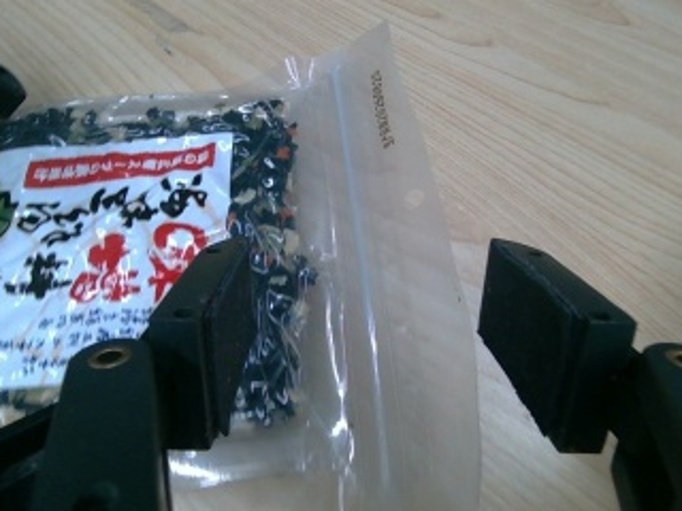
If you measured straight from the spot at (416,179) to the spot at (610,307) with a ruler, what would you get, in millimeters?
131 millimeters.
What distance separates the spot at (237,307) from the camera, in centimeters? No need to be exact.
9 centimeters.
